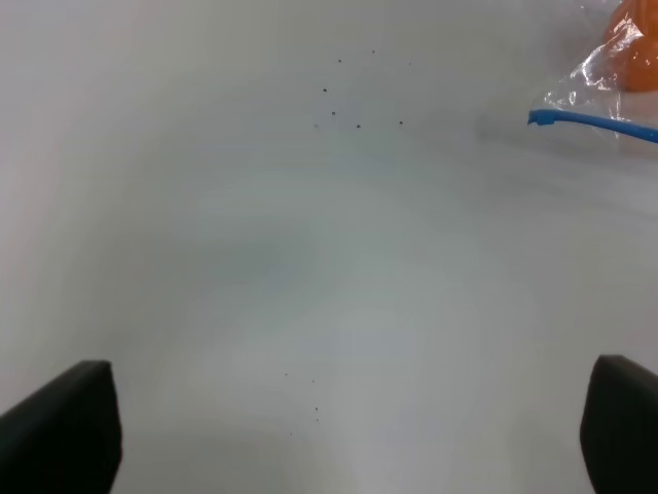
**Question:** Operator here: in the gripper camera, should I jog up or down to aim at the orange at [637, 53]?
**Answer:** up

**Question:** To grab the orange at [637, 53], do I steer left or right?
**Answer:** right

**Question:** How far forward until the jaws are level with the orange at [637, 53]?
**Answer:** 15.3 inches

